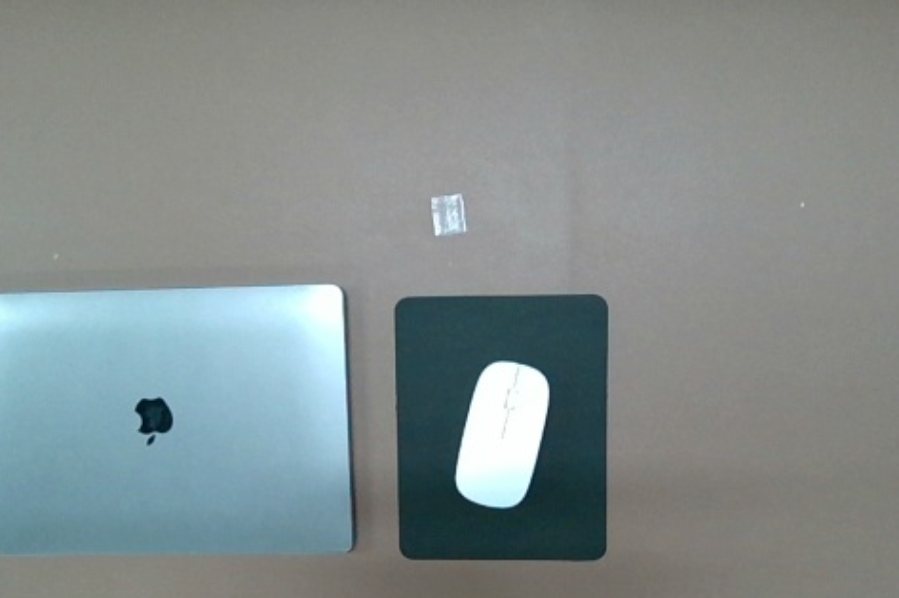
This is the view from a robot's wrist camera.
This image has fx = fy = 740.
### If a lidar swept both from the same distance, which of the silver laptop @ 154,422 or the mouse @ 506,418 would it hit with fewer beams?
The mouse

### If the image were flipped so that left becomes right, which side of the mouse @ 506,418 would the silver laptop @ 154,422 be on, left or right?
Right

### To swap the places of the mouse @ 506,418 and the silver laptop @ 154,422, which way in the image must the mouse @ 506,418 move, left or right?
Left

### If claim one is that the silver laptop @ 154,422 is narrower than the mouse @ 506,418 and claim two is that the silver laptop @ 154,422 is wider than the mouse @ 506,418, which is accurate, claim one or claim two?
Claim two

